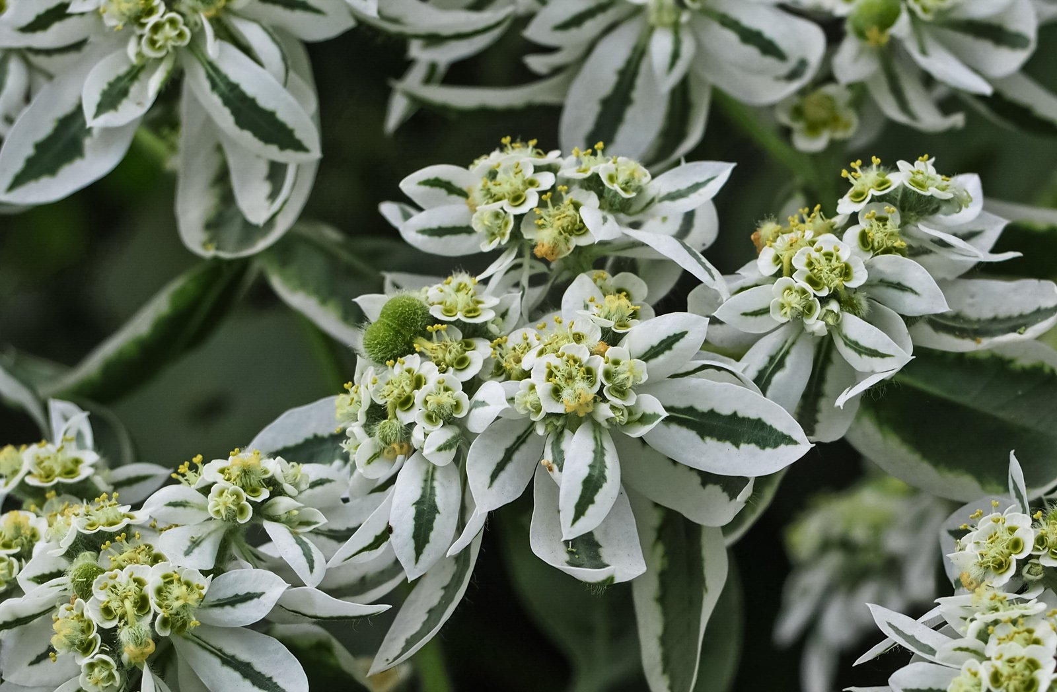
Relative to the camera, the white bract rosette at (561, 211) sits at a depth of 9.5 inches.
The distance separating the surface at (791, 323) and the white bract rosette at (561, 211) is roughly 1.4 inches.
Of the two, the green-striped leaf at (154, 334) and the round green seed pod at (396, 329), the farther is the green-striped leaf.
